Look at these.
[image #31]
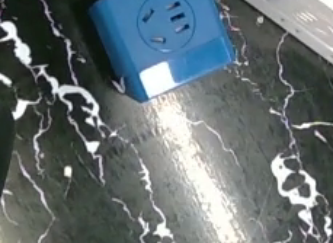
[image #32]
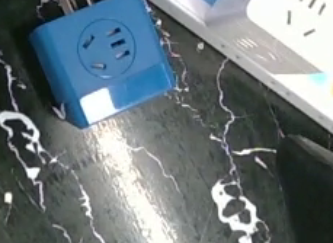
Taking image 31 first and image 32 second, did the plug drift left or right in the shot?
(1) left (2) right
1

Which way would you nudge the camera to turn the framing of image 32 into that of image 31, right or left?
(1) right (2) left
2

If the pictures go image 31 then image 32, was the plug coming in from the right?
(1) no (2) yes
2

